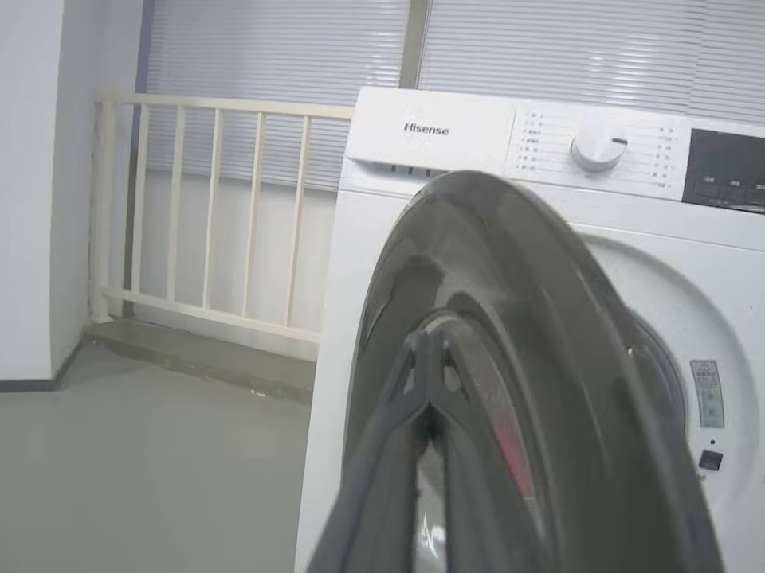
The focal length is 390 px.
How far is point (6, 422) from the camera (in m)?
0.865
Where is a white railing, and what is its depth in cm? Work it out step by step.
Location: (264, 108)
Edge pixels: (211, 320), (227, 99)
Size in the image = sqrt((227 - 211)^2 + (320 - 99)^2) = 222 px
Physical size: about 73.8 cm
Depth = focal length * physical size / size in the image = 390 * 73.8 / 222 = 129.6 cm
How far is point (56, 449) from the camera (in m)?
0.829
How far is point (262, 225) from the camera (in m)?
1.308
